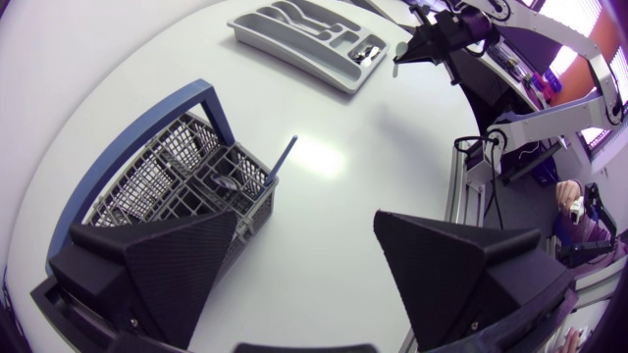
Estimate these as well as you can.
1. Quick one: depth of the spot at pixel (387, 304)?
about 0.270 m
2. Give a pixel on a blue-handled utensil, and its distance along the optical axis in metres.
(278, 165), 0.193 m
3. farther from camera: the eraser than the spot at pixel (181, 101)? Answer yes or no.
I can't answer that: there isn't an eraser in the photo.
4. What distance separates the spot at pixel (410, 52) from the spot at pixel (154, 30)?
about 0.713 m
